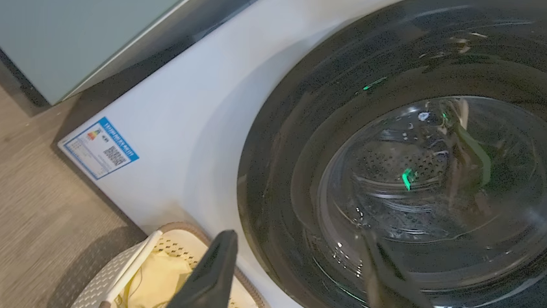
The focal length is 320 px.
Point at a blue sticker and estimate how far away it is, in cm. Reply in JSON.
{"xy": [100, 149], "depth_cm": 45.0}
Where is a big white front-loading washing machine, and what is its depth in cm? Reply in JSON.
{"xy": [464, 108], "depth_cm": 32.2}
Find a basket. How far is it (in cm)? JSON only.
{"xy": [178, 240], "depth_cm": 48.5}
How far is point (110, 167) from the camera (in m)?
0.468
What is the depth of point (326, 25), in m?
0.291
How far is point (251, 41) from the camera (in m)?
0.314
